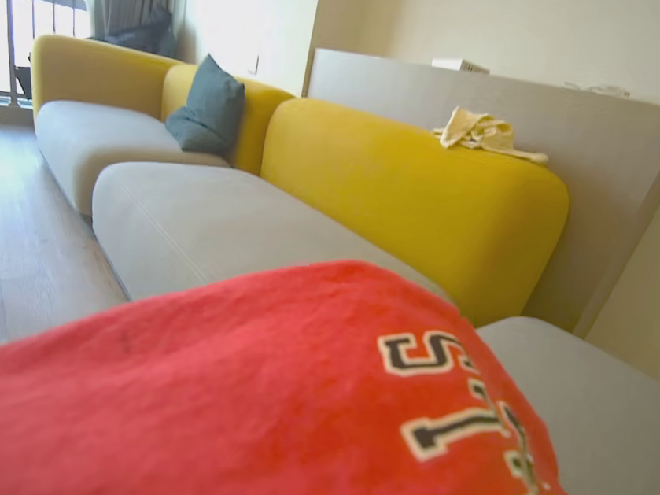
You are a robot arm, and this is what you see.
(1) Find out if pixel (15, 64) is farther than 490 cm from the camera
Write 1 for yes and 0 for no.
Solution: 0
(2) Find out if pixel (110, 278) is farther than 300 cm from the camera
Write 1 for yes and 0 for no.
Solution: 0
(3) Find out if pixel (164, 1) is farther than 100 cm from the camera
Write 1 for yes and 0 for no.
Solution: 1
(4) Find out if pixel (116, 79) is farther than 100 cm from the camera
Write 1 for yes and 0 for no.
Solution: 1
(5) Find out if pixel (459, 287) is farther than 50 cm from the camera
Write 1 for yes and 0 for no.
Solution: 1
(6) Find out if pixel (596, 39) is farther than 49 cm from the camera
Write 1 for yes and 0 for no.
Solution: 1
